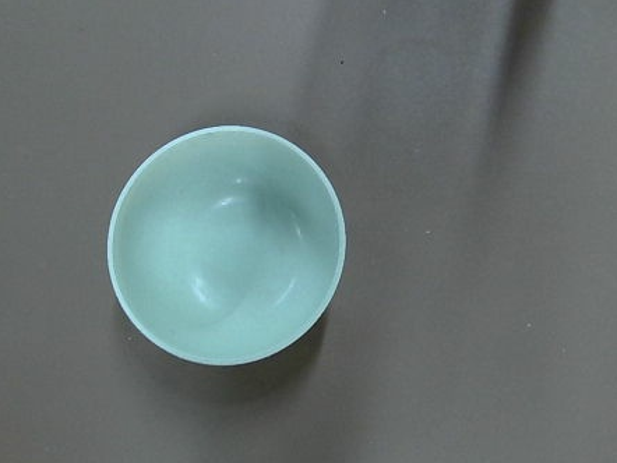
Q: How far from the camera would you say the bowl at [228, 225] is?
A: Depth: 414 mm.
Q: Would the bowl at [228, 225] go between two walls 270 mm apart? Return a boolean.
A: True
